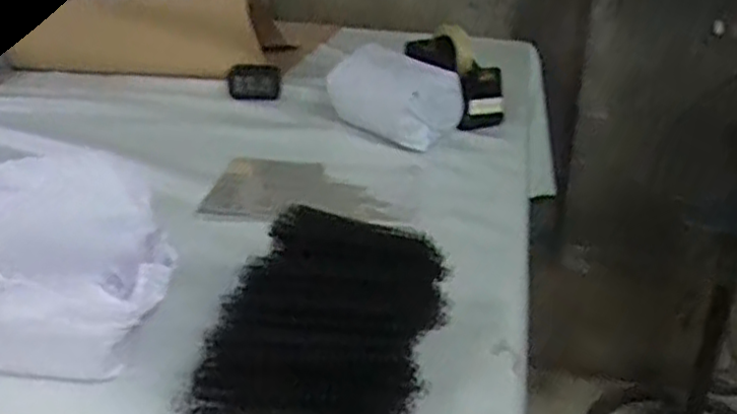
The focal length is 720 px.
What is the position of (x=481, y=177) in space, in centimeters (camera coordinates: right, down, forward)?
(15.5, -4.1, 99.1)

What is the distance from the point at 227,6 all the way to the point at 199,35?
0.257 ft

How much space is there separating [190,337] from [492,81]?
25.82 inches

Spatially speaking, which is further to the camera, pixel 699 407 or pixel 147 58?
pixel 699 407

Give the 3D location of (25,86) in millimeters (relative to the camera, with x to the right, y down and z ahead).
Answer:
(-661, -232, 1398)

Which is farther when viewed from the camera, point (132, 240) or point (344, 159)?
point (344, 159)

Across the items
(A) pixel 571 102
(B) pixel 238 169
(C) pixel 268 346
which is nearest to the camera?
(C) pixel 268 346

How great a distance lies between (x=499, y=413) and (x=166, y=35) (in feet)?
3.286

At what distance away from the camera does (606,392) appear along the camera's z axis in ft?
5.578

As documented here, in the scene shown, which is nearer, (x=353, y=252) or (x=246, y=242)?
(x=353, y=252)

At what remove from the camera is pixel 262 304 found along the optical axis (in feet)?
1.995

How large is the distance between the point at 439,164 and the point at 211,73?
498 mm

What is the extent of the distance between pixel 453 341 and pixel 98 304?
298mm

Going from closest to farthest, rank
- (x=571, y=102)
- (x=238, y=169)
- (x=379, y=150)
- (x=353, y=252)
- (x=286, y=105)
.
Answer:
(x=353, y=252)
(x=238, y=169)
(x=379, y=150)
(x=286, y=105)
(x=571, y=102)

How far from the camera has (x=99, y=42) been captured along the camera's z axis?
4.462 ft

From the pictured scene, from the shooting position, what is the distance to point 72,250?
2.259ft

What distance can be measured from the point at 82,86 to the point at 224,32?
0.332 metres

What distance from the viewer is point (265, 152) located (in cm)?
126.5

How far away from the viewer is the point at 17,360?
1.960ft

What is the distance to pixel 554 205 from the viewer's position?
1814mm

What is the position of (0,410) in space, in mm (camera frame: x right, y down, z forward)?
(-289, 160, 568)

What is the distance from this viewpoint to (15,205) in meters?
0.691

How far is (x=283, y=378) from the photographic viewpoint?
0.555 m
